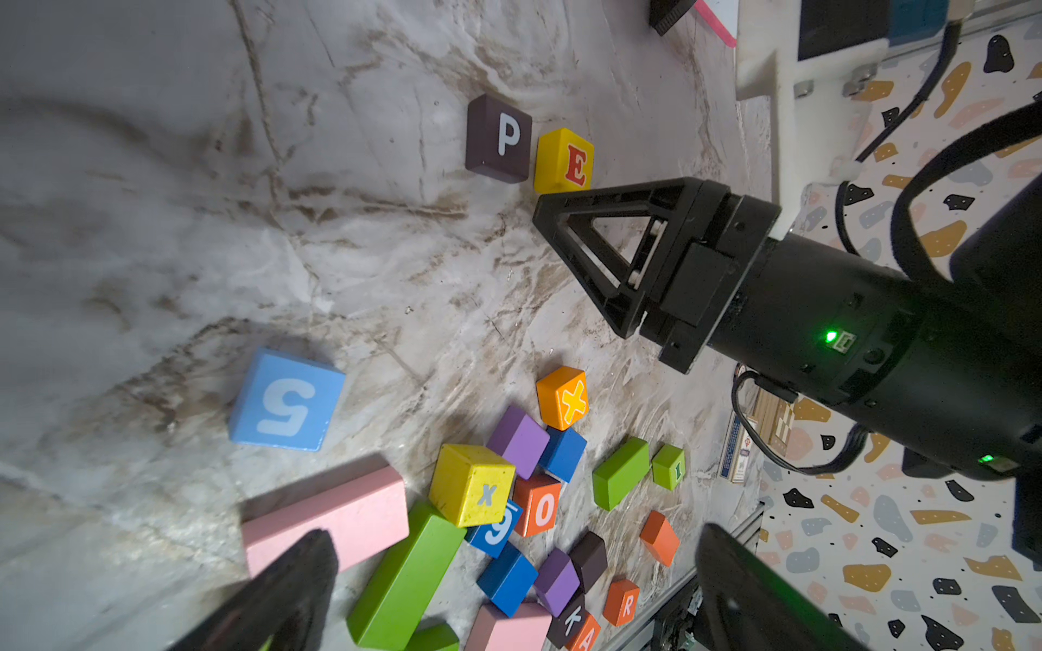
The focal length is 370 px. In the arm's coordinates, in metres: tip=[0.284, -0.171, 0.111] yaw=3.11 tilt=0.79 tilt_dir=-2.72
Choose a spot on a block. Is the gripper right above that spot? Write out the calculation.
Block: pixel (287, 399)
Where the gripper would land: (367, 426)
Offset right in the image ≈ -0.033 m
Offset up in the image ≈ 0.023 m
Image right, in the arm's axes = (cos(yaw), sin(yaw)) = (cos(3.11), sin(3.11)) = (-1.000, 0.032)
Image up, in the arm's axes = (-sin(yaw), cos(yaw)) = (-0.032, -1.000)
Move = offset right · image right + offset up · image up = -0.033 · (-1.000, 0.032) + 0.023 · (-0.032, -1.000) = (0.032, -0.024) m
Target = tip + move = (0.284, -0.171) + (0.032, -0.024) = (0.316, -0.195) m
Distance to move = √(0.032² + (-0.024)²) = 0.040 m
Lined up (within 0.02 m)? 0.040 ≥ 0.02, so no
